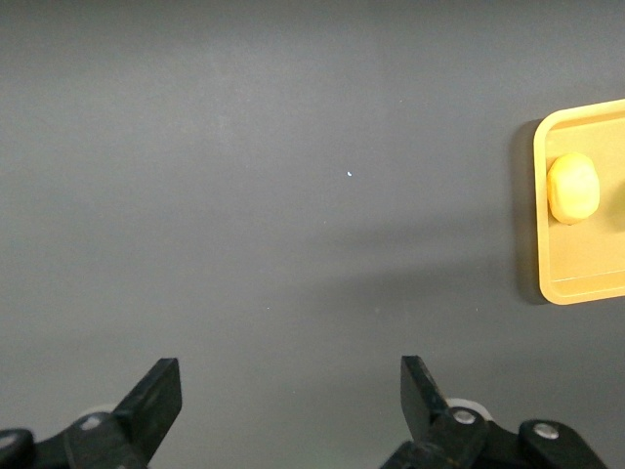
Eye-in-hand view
Q: The tray — depth in inches? Format: JSON
A: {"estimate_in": 21.1}
Q: How long is the potato in actual size in inches? Format: JSON
A: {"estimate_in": 3.6}
Q: What's the camera depth reading for the potato in inches? Format: JSON
A: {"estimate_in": 18.5}
